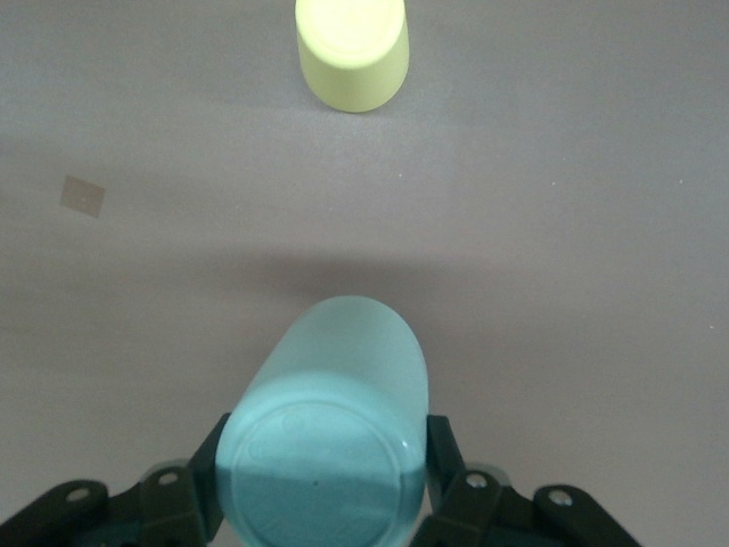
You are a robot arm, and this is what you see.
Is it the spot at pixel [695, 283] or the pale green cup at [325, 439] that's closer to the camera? I'd say the pale green cup at [325, 439].
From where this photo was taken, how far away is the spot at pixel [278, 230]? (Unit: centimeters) It's about 33.0 cm away.
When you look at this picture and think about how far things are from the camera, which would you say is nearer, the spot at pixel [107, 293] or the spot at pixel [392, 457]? Should be the spot at pixel [392, 457].
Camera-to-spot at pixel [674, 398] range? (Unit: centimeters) It's about 35.4 cm away.
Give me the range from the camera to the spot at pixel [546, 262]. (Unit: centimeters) Depth: 33.4 cm.
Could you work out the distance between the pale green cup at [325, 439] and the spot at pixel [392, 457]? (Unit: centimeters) 1.7 cm or so.
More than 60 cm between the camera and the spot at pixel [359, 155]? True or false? false
